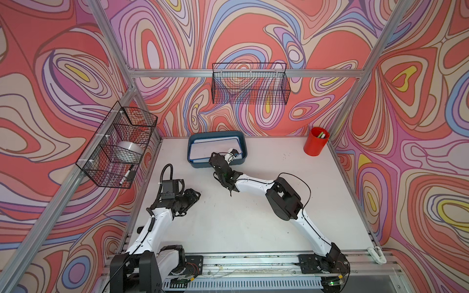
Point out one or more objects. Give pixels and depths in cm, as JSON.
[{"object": "silver tape roll", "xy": [133, 151], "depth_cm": 71.0}, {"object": "left wire basket", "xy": [114, 153], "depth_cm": 71.6}]
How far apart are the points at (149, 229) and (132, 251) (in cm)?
6.3
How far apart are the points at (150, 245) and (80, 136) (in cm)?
49.7
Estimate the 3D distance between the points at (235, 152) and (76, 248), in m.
0.70
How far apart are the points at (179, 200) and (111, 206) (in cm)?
35.2
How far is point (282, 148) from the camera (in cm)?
117.1
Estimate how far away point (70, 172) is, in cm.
60.2
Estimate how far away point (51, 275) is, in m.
0.54
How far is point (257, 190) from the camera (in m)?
0.66
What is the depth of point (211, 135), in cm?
120.5
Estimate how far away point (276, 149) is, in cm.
119.5
